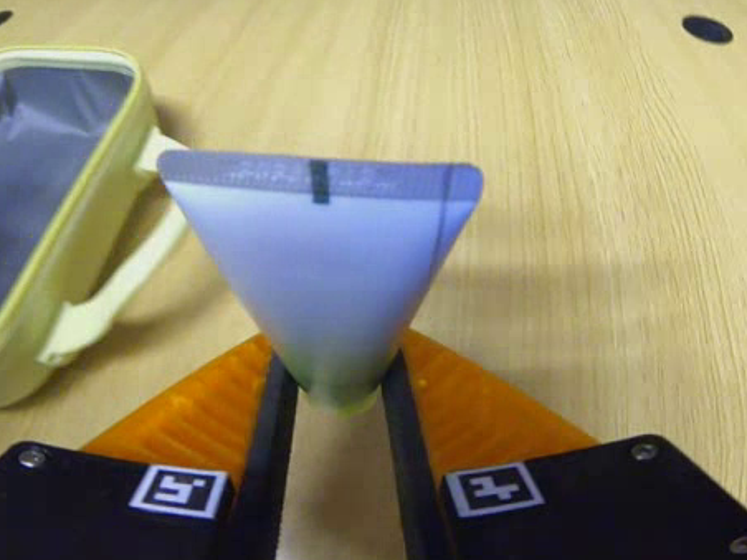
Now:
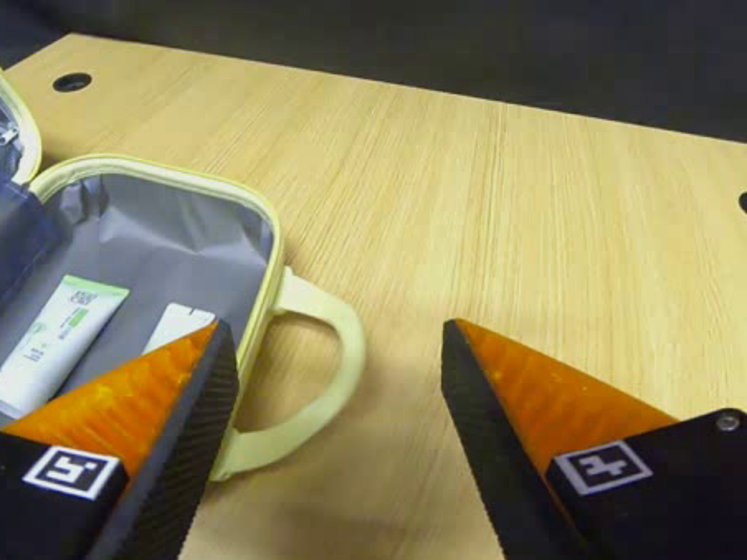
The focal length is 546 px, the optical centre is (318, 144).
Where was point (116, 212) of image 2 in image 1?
[23, 108]
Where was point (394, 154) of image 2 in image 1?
[295, 19]
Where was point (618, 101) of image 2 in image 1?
out of view
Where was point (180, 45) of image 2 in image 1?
out of view
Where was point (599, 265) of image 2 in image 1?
[517, 90]
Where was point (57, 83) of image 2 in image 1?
out of view
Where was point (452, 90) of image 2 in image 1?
out of view
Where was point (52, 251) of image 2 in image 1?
out of view
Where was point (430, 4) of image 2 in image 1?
out of view
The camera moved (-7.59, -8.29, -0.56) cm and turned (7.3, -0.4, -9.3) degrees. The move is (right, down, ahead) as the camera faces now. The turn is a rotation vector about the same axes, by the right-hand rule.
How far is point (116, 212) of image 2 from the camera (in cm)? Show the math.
Match in image 1: (23, 108)
Lens distortion: too large to triangulate
Depth ~ 41.6 cm
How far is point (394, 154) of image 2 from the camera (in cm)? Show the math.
Match in image 1: (295, 19)
Lens distortion: too large to triangulate
Depth ~ 53.6 cm
